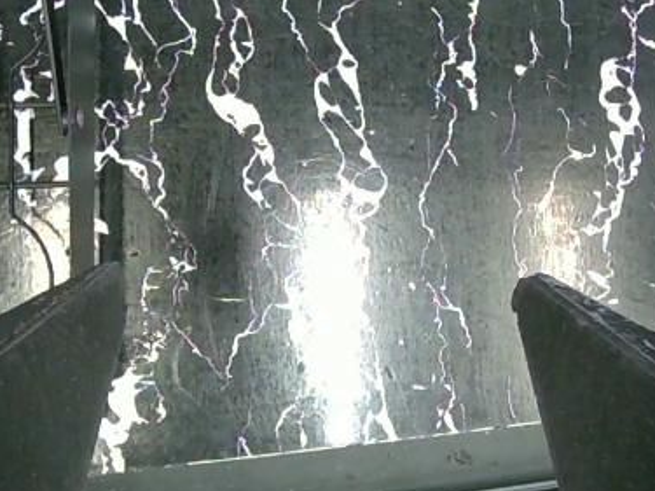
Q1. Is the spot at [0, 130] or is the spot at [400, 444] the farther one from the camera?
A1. The spot at [400, 444], it's more distant.

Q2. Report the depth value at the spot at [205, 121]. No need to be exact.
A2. 34 centimetres or so.

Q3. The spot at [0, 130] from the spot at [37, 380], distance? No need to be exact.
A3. About 25 centimetres, straight-line.

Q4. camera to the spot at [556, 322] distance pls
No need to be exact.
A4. Looks like 13 centimetres.

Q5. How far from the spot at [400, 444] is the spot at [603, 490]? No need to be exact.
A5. About 27 centimetres apart.

